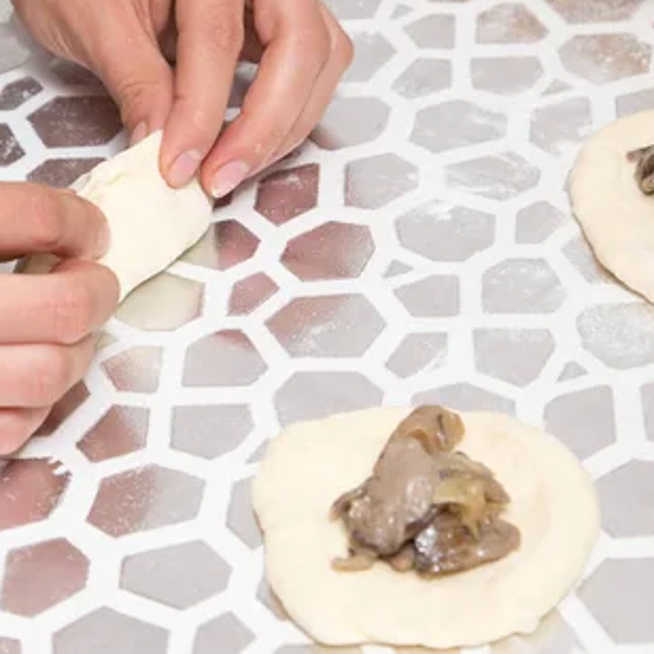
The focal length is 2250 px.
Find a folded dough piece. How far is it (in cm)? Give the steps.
Position in the image: (139, 215)
Edge pixels: (20, 272), (198, 181)
Apparent size = sqrt((198 - 20)**2 + (272 - 181)**2) = 200 px
True size ~ 6.0 cm
Distance = focal length * true size / apparent size = 2250 * 6.0 / 200 = 67.5 cm
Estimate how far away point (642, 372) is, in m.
0.644
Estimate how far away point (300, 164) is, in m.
0.723
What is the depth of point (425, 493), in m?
0.596
